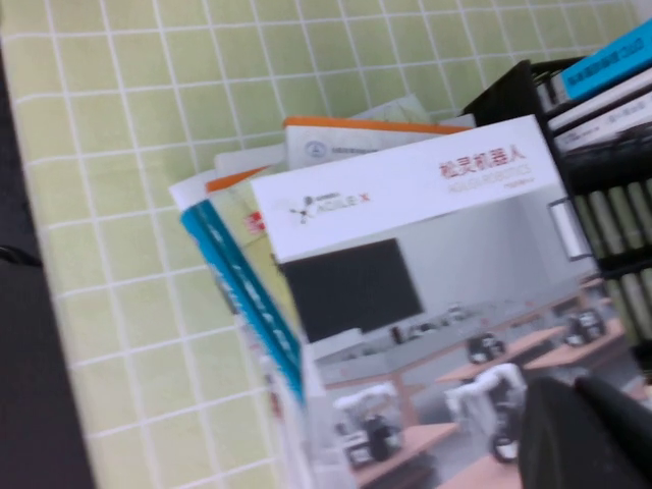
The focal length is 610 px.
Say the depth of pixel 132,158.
Pixel 132,158 sits about 46.1 cm away.

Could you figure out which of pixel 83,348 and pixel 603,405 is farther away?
That's pixel 83,348.

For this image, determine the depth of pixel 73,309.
42.7 cm from the camera.

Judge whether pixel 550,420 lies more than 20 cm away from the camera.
no

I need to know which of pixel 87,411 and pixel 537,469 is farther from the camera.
Pixel 87,411 sits farther back.

